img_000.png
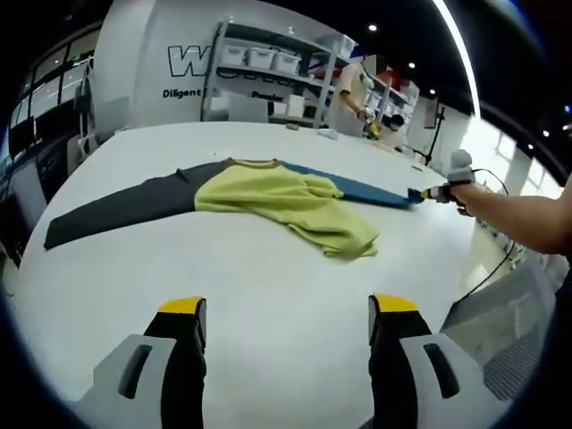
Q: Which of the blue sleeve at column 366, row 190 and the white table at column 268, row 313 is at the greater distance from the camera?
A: blue sleeve
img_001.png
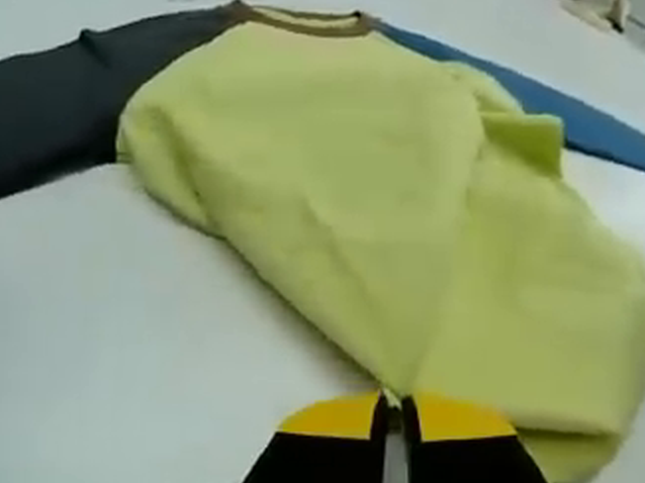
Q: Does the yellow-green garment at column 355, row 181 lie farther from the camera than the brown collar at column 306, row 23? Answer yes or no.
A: No
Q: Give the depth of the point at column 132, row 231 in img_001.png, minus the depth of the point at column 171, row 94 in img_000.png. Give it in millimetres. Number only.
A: -1540
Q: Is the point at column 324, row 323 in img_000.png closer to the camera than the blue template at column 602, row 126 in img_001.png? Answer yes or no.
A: Yes
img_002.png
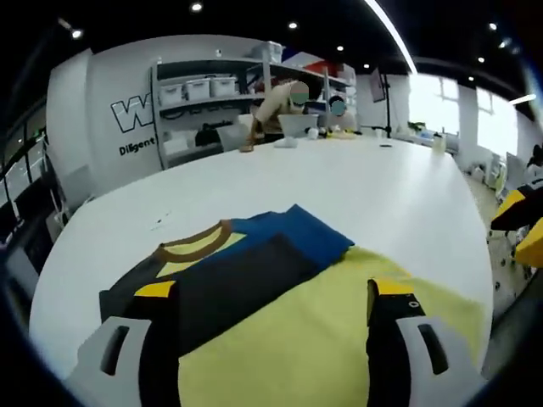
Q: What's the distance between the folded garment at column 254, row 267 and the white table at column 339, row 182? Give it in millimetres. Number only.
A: 342
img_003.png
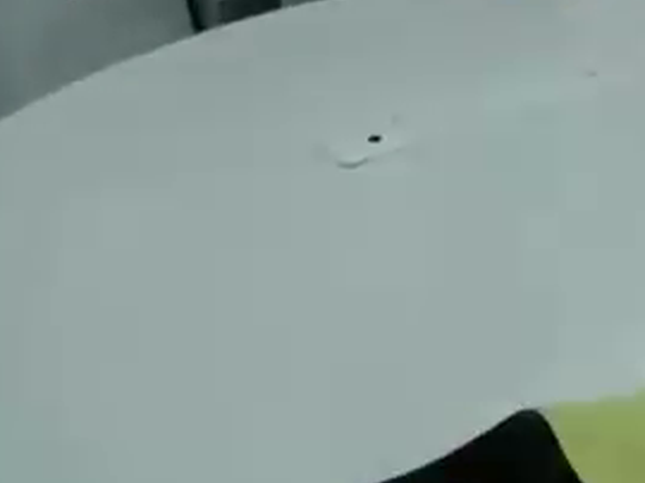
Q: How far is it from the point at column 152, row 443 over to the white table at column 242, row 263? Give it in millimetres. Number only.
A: 104
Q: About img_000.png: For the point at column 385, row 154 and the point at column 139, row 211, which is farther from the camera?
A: point at column 385, row 154
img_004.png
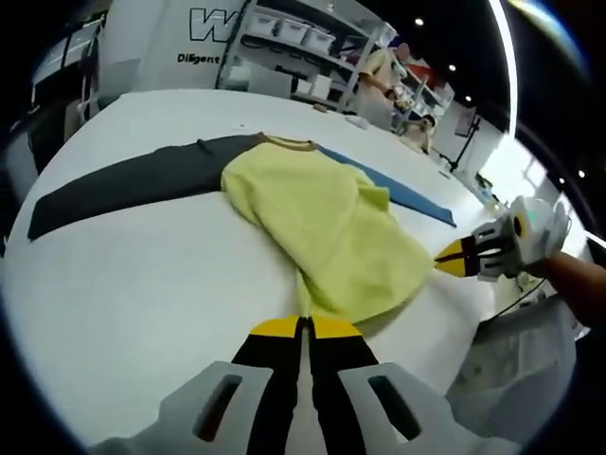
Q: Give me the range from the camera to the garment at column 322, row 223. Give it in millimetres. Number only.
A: 204
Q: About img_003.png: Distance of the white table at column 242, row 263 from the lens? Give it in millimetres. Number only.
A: 255
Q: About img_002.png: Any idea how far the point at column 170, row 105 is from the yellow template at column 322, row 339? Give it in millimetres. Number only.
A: 2067
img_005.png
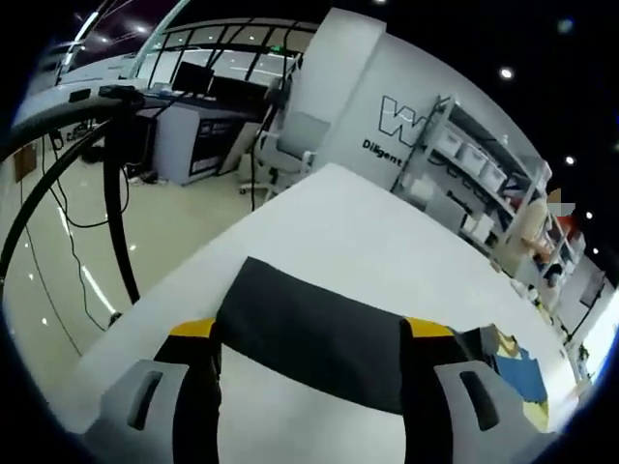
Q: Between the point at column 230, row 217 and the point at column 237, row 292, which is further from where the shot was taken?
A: point at column 230, row 217
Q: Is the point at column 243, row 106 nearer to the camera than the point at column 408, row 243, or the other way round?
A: point at column 408, row 243
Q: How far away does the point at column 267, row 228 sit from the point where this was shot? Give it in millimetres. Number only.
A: 260
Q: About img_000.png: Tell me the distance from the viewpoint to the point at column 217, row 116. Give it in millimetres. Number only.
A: 1708
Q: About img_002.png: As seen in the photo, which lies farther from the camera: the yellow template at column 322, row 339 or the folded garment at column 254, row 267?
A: folded garment
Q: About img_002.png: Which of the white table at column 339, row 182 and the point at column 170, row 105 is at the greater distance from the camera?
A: point at column 170, row 105
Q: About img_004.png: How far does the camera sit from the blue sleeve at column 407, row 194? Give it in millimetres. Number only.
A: 449
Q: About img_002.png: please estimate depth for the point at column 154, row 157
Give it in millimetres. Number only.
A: 1973
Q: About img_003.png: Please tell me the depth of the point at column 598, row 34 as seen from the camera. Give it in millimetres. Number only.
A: 494
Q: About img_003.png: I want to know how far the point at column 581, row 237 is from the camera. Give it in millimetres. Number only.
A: 222
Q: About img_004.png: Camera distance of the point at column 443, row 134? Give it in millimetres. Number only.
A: 3815
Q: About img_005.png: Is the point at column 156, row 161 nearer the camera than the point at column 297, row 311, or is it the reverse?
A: point at column 297, row 311
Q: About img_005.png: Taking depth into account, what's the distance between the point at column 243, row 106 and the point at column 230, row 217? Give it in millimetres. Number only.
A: 1462
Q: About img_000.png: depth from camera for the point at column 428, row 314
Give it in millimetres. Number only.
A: 180
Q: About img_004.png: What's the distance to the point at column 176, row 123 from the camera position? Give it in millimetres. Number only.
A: 331
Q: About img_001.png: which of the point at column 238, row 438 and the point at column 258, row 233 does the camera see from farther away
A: point at column 258, row 233
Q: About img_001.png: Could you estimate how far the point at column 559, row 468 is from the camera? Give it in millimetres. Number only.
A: 114
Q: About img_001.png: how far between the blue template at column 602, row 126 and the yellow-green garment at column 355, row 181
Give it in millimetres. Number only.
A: 349
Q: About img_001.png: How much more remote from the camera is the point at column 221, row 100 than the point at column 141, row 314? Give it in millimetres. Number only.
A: 65
